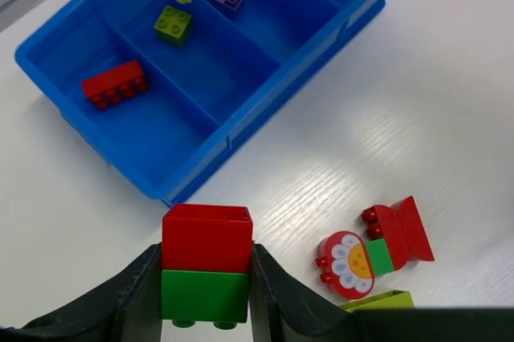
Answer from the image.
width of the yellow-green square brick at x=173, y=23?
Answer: I'd put it at 1.4 inches.
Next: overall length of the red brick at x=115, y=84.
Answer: around 2.5 inches
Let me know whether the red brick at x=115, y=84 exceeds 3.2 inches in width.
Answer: No
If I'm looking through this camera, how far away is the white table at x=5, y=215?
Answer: The camera is 15.4 inches from the white table.
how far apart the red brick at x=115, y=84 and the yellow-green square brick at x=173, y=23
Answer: roughly 3.7 inches
